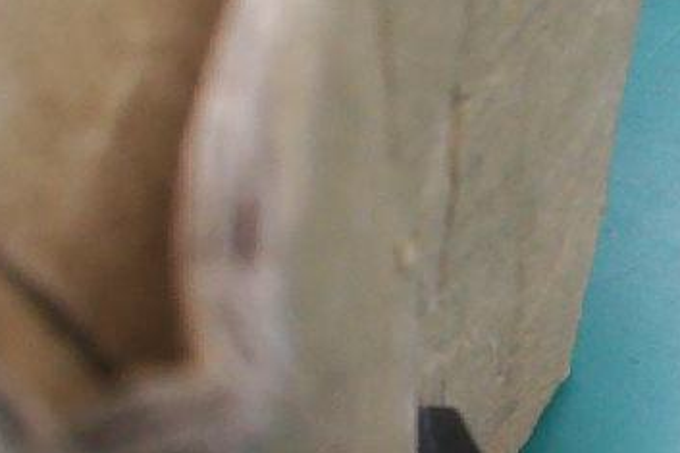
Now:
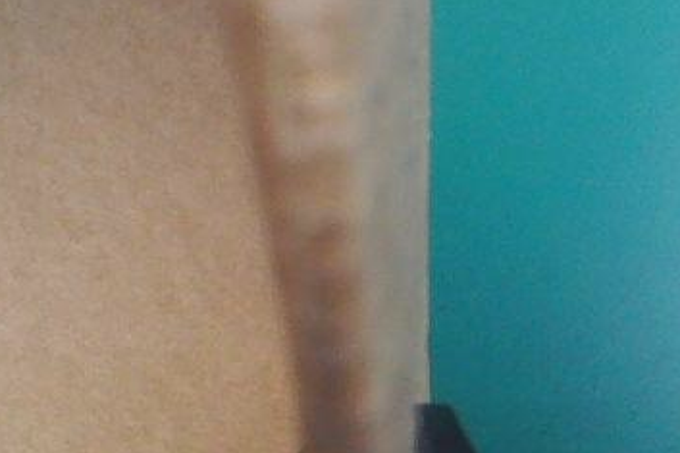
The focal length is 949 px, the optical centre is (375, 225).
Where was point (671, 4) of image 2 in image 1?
out of view
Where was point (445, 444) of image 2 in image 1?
on the gripper
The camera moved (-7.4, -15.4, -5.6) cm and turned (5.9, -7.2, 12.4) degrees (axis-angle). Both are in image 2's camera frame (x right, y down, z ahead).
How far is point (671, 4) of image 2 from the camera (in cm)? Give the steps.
Match in image 1: out of view, so can't triangulate
Estimated depth ≈ 39.7 cm
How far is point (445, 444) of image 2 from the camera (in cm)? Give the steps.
Match in image 1: it moves with the camera, so can't triangulate
Estimated depth ≈ 10.8 cm
